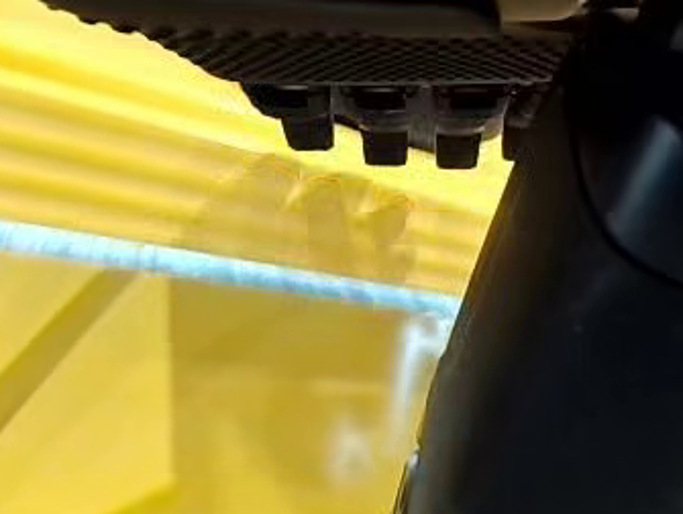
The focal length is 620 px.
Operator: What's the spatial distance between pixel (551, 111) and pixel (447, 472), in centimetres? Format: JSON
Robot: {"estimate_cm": 4.9}
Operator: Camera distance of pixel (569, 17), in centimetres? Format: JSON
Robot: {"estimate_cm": 6.0}
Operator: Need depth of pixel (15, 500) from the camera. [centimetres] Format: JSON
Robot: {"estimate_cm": 50.0}
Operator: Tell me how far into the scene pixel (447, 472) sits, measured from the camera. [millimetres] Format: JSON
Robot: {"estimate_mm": 84}
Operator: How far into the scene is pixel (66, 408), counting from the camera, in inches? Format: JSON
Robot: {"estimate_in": 22.6}
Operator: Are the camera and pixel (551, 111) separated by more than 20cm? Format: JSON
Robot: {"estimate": false}
